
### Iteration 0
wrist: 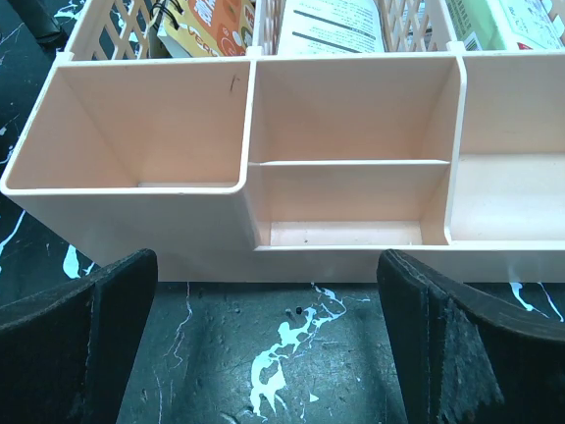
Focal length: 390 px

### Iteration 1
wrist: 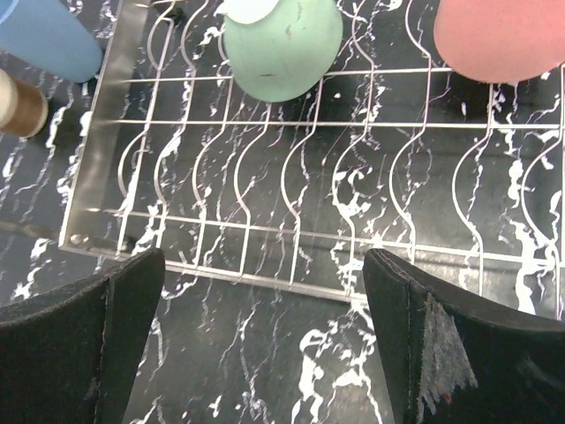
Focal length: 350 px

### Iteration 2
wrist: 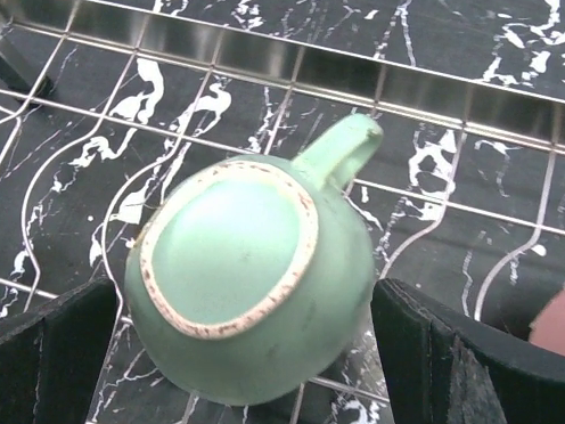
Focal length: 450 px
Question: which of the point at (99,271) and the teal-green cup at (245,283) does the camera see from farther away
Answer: point at (99,271)

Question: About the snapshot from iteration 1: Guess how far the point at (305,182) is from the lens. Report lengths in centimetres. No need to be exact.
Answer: 30

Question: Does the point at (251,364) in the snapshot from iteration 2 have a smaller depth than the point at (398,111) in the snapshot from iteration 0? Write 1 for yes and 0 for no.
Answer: 1

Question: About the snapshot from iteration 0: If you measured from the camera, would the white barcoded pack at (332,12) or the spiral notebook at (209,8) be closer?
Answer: spiral notebook

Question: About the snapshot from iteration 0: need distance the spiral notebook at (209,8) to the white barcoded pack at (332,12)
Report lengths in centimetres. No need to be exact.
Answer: 9

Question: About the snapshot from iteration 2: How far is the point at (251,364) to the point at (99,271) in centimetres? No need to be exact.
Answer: 14

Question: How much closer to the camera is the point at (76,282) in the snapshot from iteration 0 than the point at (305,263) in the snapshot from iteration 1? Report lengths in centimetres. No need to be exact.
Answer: 18

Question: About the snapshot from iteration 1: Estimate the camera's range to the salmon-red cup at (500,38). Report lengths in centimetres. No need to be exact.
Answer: 19

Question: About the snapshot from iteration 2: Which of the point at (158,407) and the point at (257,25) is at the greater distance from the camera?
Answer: point at (257,25)

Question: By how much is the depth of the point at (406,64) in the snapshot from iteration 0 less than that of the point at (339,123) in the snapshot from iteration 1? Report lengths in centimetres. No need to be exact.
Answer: 15

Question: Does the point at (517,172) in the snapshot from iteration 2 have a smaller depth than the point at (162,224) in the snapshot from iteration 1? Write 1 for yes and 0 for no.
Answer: 1

